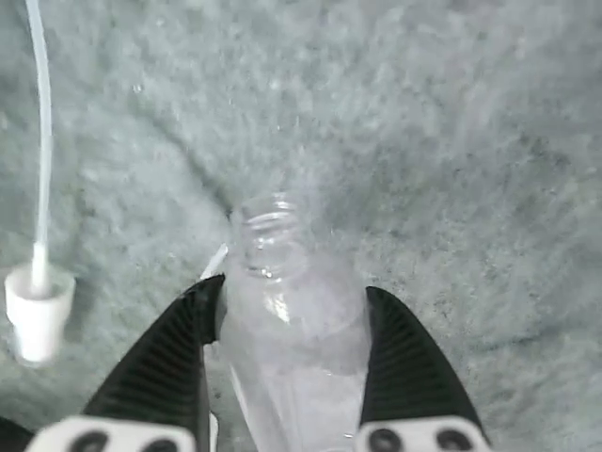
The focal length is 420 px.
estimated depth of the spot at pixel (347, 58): 15.3 centimetres
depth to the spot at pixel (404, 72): 15.5 centimetres
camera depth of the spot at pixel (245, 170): 16.7 centimetres
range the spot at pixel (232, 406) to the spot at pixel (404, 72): 17.2 centimetres
